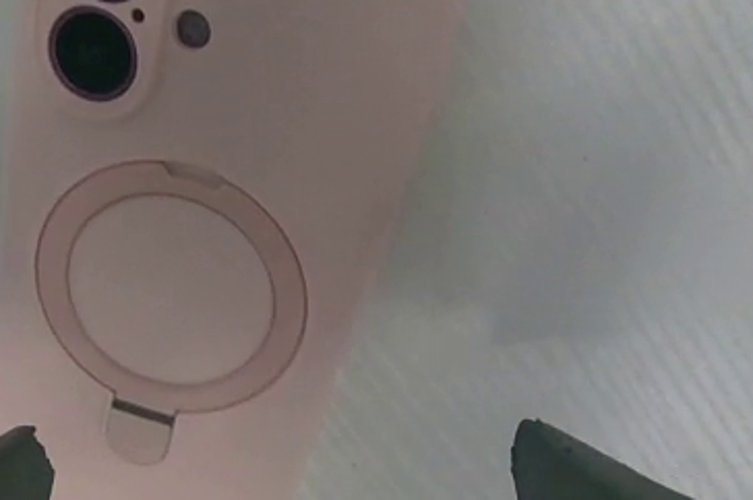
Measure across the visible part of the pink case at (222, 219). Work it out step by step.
True span ≈ 7.4 cm
Opposite edges: (9, 152), (375, 268)
Span in the image = √((375 - 9)² + (268 - 152)²) = 384 px
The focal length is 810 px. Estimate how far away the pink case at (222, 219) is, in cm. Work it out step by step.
Distance from the camera = focal length × true span / span in the image = 810 × 7.4 / 384 = 15.6 cm
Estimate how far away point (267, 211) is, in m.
0.152
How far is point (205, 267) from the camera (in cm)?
16.0
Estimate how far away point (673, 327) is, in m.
0.162
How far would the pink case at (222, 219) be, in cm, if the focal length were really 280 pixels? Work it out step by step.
Distance from the camera = focal length × true span / span in the image = 280 × 7.4 / 384 = 5.4 cm
